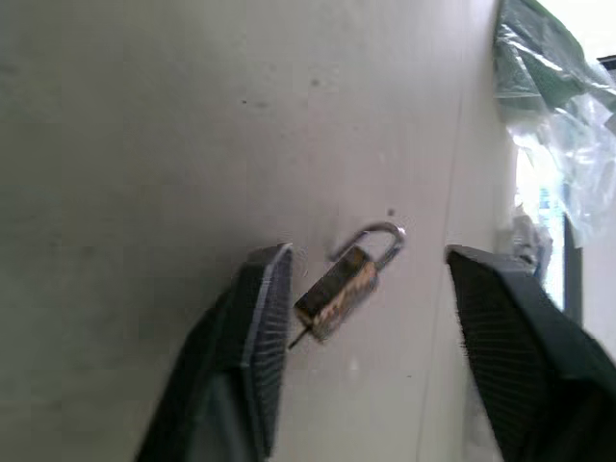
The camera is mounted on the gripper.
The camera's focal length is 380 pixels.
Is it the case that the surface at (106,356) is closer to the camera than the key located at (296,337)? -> Yep.
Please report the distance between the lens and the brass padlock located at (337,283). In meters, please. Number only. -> 0.107
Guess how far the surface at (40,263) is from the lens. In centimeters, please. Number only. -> 6.3
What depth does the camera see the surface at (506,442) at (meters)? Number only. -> 0.068
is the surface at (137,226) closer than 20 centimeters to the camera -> Yep.
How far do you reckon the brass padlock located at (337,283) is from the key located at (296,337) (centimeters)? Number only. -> 2.4
